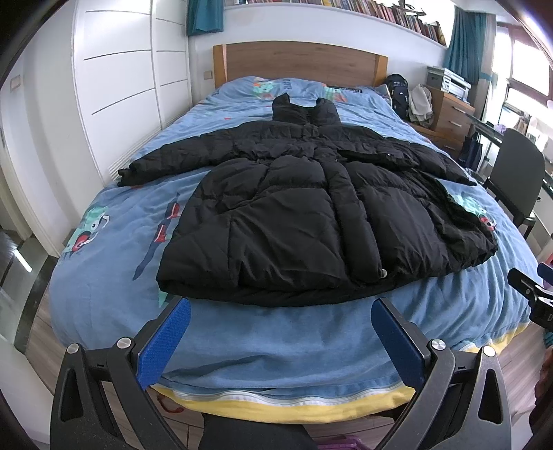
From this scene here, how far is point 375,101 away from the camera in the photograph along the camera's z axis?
4.188 ft

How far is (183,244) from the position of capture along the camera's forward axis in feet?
0.848

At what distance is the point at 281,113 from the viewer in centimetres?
71.8

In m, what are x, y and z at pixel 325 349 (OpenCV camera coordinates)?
(0.051, 0.127, 0.207)

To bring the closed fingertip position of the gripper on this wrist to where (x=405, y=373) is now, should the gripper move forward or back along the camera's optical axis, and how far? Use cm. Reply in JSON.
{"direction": "back", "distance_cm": 6.9}

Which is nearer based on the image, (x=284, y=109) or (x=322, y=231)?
(x=322, y=231)

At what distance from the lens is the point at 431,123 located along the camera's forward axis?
1394mm

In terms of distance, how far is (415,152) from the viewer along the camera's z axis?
0.507 m

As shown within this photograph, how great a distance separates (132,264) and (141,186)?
10.54 inches

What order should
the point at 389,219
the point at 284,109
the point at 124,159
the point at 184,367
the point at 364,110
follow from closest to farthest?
1. the point at 184,367
2. the point at 389,219
3. the point at 284,109
4. the point at 124,159
5. the point at 364,110

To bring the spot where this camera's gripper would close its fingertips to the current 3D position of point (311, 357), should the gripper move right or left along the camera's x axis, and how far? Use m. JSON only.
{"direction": "right", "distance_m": 0.036}

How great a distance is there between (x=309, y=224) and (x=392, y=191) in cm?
16.8

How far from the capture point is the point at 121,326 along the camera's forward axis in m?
0.217

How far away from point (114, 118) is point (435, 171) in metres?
1.400

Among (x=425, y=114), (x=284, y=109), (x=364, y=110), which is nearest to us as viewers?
(x=284, y=109)

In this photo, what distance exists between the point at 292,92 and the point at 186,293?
5.125 feet

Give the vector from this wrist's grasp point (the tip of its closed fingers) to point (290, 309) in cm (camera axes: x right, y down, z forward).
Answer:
(1.4, 5.4, 11.3)

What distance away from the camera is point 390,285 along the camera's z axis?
0.760 ft

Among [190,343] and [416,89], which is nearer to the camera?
[190,343]

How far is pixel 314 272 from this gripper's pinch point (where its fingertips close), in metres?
0.105

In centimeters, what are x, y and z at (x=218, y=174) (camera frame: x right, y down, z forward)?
(-11.8, -11.6, 39.0)

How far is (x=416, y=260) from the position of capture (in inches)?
8.68

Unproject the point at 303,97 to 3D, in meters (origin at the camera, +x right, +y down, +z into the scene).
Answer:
(0.178, -0.997, 1.301)

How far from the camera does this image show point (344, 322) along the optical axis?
0.226 m

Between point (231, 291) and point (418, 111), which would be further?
point (418, 111)

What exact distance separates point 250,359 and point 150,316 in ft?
0.487

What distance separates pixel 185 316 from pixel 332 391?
210mm
